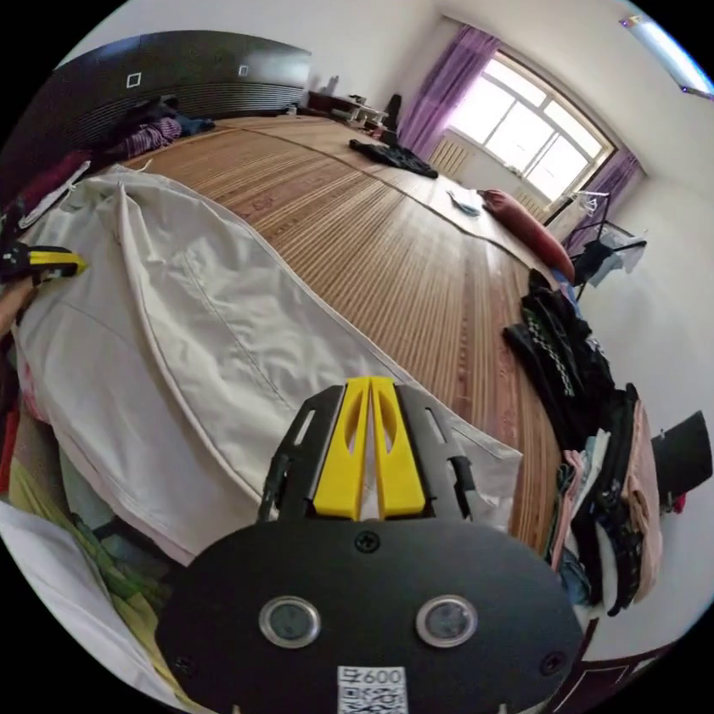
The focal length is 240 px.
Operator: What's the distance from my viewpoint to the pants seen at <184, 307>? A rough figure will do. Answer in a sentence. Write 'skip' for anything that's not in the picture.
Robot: The distance between the camera and the pants seen at <184, 307> comes out to 279 mm.
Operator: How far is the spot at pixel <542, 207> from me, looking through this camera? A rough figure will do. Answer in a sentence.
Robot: In this image, the depth of the spot at pixel <542, 207> is roughly 2755 mm.
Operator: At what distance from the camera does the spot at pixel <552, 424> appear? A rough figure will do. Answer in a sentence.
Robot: The estimated depth of the spot at pixel <552, 424> from the camera is 405 mm.
